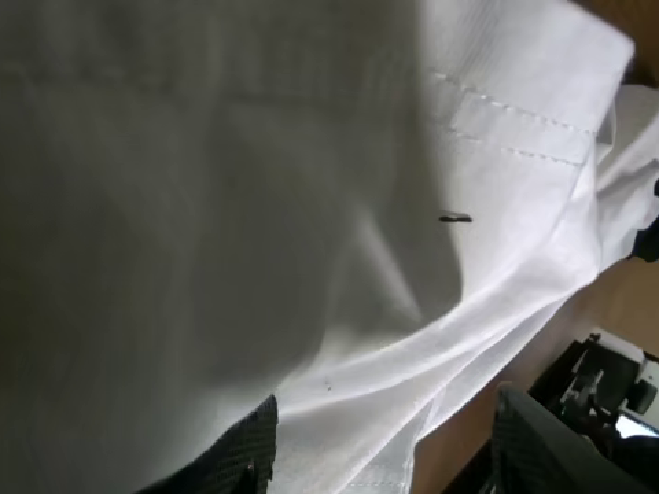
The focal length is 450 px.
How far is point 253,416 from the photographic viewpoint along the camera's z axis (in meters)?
0.086

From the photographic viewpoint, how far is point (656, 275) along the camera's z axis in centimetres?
84.8

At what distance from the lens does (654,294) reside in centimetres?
85.0

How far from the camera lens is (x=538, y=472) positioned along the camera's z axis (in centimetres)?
6.6

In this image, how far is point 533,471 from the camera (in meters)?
0.068

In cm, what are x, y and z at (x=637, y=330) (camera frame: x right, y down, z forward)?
(64.7, 17.5, 87.1)

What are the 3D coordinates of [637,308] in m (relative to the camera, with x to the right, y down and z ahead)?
(0.649, 0.129, 0.875)

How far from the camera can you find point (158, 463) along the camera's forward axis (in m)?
0.090

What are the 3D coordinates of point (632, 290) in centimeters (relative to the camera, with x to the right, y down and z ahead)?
(64.4, 9.2, 88.5)

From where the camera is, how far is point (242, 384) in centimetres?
9.4

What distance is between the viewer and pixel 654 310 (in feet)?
2.779

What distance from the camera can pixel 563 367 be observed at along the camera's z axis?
0.574 m

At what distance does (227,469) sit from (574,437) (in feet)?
0.179

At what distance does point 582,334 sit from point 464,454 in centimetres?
47.0
